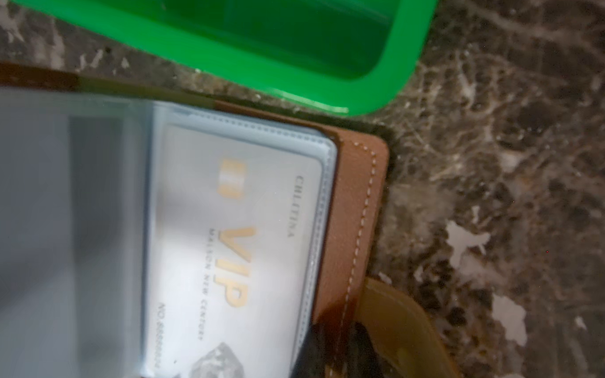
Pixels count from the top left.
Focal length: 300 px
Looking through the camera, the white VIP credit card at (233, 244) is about 9.8 centimeters away.
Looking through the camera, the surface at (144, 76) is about 11.0 centimeters away.
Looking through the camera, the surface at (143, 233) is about 10.9 centimeters away.
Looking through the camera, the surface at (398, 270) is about 9.1 centimeters away.
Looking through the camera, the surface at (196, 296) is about 10.7 centimeters away.
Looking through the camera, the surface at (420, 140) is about 8.2 centimeters away.
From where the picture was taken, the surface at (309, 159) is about 8.5 centimeters away.
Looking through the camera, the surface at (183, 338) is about 11.2 centimeters away.
